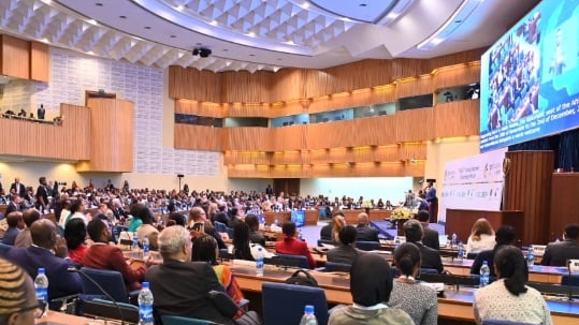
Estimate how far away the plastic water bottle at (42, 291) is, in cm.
330.0
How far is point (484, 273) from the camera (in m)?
4.223
